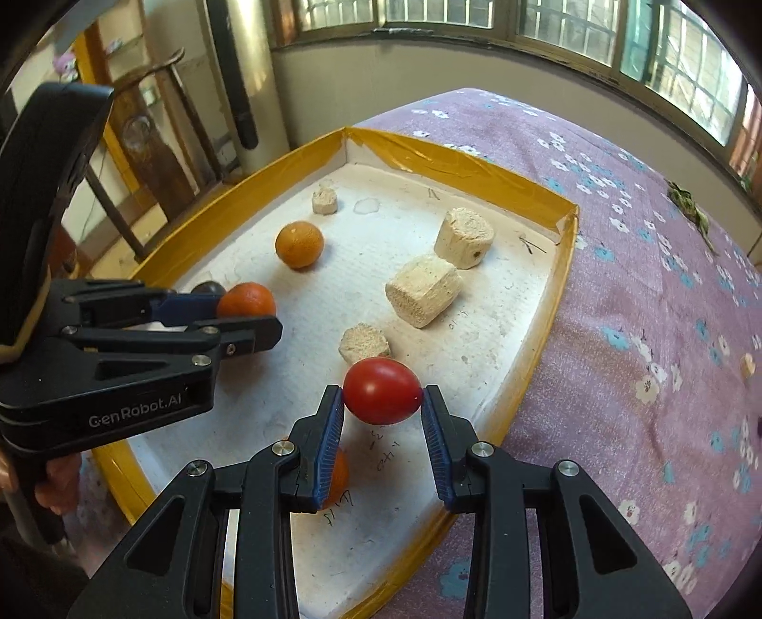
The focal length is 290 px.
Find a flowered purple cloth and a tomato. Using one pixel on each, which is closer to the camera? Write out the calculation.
Flowered purple cloth: pixel (620, 385), depth: about 13.5 cm
Tomato: pixel (382, 390), depth: about 10.5 cm
Depths: 10.5 < 13.5
Closer: tomato
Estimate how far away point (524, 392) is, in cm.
10.3
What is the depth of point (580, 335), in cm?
15.6
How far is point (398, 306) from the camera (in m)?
0.162
